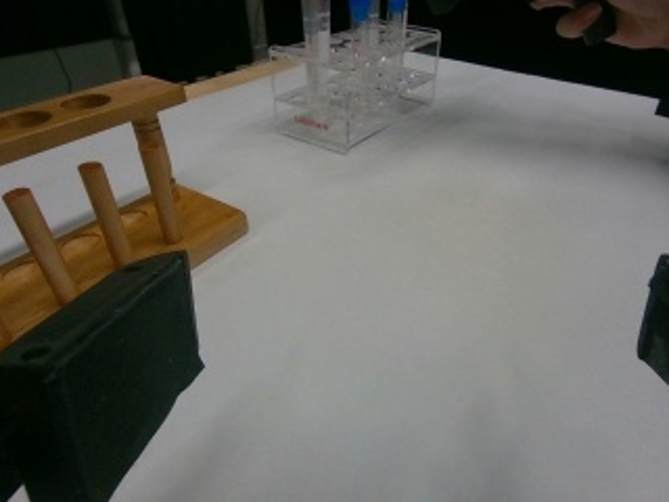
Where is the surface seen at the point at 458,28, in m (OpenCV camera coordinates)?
(0.295, -0.528, 1.051)

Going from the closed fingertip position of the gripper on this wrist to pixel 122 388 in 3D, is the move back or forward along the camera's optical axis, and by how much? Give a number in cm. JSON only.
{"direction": "back", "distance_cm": 4.2}

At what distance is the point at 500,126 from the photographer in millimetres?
428

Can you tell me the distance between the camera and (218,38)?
2.461 meters

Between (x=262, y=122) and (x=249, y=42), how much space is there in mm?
2459

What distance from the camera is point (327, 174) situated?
1.165 feet

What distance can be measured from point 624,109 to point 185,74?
7.676ft

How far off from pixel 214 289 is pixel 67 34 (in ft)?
6.175

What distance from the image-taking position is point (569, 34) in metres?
0.350

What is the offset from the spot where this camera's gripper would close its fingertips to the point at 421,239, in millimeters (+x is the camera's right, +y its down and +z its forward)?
(35, -15, 171)

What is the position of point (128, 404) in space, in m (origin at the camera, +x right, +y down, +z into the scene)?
(-0.031, 0.023, 0.071)

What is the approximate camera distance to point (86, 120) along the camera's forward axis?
0.728ft

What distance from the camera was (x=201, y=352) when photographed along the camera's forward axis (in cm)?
21.7

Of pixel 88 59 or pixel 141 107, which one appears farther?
pixel 88 59

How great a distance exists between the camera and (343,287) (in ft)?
0.818

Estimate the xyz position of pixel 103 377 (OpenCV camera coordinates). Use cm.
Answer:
(-3.2, 1.8, 6.6)

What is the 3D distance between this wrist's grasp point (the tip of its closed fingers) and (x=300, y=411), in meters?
0.102

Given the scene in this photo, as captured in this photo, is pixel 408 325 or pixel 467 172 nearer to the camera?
pixel 408 325

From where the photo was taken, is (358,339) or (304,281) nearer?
(358,339)

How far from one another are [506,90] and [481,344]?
0.402 metres

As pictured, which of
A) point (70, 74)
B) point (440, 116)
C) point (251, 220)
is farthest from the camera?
point (70, 74)

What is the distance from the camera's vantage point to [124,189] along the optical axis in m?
0.340

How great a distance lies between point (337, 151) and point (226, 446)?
26.6cm

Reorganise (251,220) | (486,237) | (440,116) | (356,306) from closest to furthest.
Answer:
(356,306) → (486,237) → (251,220) → (440,116)

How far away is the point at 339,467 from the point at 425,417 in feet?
0.131

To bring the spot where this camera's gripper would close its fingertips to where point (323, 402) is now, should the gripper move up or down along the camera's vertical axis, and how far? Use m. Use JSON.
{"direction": "down", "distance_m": 0.056}

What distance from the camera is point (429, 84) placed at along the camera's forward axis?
0.521 meters
